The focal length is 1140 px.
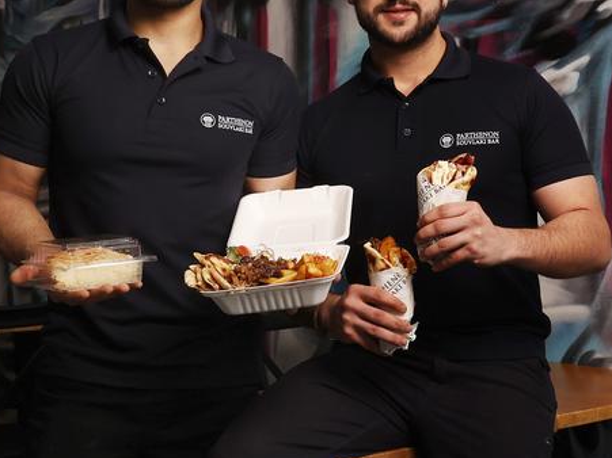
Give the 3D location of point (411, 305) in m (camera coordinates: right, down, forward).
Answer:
(0.17, 0.12, 1.84)

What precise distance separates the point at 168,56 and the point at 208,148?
7.1 inches

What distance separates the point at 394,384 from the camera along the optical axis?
6.52 feet

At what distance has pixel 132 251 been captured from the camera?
5.75ft

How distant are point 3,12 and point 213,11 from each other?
4.72 ft

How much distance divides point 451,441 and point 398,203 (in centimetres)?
47

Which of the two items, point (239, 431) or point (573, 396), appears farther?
point (573, 396)

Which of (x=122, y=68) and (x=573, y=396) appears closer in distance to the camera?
(x=122, y=68)

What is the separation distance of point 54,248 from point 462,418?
735mm

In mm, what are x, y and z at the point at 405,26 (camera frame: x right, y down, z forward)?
(181, -369, 2119)

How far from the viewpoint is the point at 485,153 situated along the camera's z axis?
2087 mm

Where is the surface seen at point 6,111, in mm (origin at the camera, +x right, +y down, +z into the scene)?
(-516, -200, 1982)

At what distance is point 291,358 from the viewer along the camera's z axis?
3723 mm

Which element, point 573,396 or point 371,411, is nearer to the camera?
point 371,411

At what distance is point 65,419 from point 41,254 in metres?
0.33

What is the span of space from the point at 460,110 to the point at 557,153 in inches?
7.9

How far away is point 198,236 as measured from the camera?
1.93 metres

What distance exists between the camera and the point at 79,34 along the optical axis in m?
2.02

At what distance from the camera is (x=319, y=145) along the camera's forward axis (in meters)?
2.21

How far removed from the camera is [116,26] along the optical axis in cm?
198

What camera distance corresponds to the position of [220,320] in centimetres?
195
